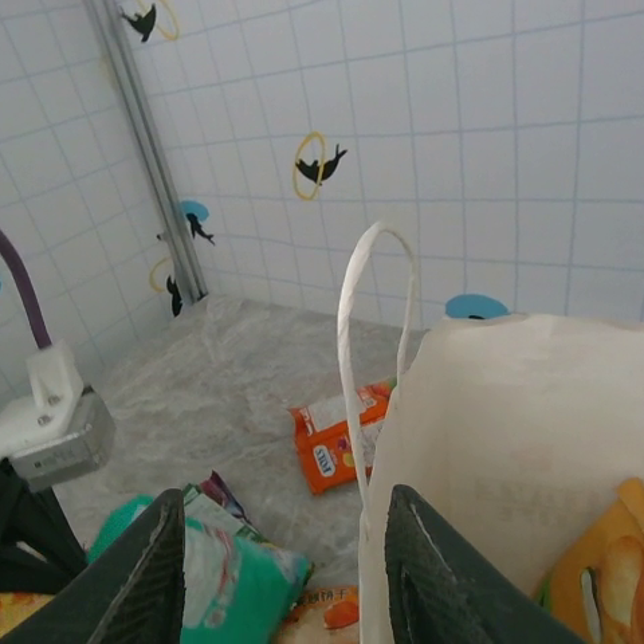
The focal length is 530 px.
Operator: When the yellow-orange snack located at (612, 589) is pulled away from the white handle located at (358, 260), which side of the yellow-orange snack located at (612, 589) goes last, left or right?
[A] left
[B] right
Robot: A
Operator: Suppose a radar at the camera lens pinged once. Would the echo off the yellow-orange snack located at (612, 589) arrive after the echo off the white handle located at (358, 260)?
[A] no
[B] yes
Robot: B
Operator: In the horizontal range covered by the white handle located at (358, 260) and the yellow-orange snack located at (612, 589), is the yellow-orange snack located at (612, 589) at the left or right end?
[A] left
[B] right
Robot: B
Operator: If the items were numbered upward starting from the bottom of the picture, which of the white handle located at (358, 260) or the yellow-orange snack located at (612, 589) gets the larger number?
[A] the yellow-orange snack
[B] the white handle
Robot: B
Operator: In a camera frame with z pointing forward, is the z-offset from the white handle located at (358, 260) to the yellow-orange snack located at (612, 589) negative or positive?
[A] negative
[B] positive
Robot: B
